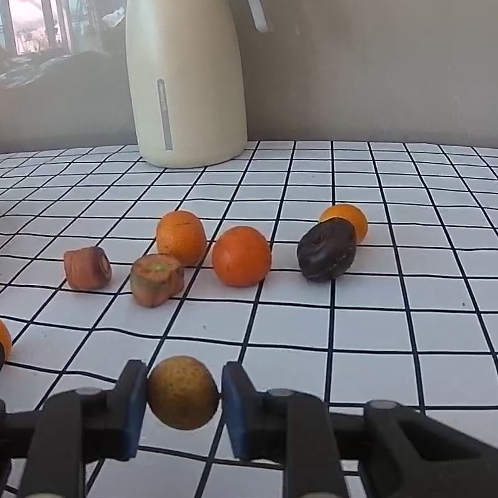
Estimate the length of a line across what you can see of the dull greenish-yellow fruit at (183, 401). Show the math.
Actual size ≈ 2.1 cm
Opposite edges: (183, 355), (183, 430)
Size in pixels = 430 − 355 = 75 px
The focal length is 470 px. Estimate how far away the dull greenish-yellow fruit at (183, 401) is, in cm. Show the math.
Depth = focal length × actual size / size in pixels = 470 × 2.1 / 75 = 13.2 cm
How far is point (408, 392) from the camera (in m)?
0.205
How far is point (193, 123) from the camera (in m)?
0.495
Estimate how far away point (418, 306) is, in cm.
26.2
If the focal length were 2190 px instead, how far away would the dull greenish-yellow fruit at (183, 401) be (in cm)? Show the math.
Depth = focal length × actual size / size in pixels = 2190 × 2.1 / 75 = 61.3 cm
